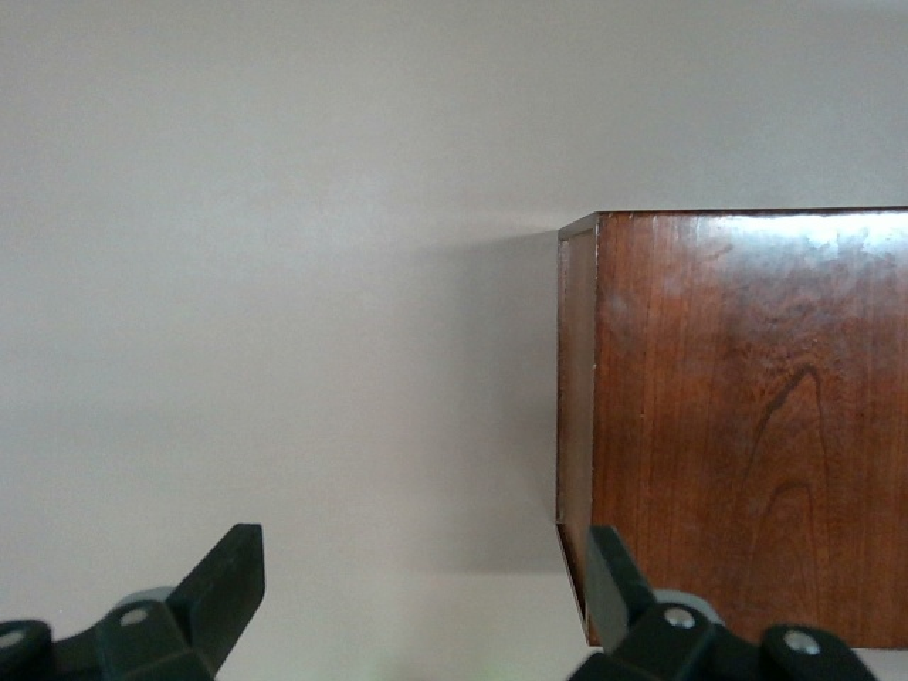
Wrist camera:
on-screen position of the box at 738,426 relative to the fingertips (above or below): Above.
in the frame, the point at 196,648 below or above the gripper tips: Below.
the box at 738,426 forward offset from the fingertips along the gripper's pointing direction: 24.5 cm.
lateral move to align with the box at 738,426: Right: 22.0 cm.
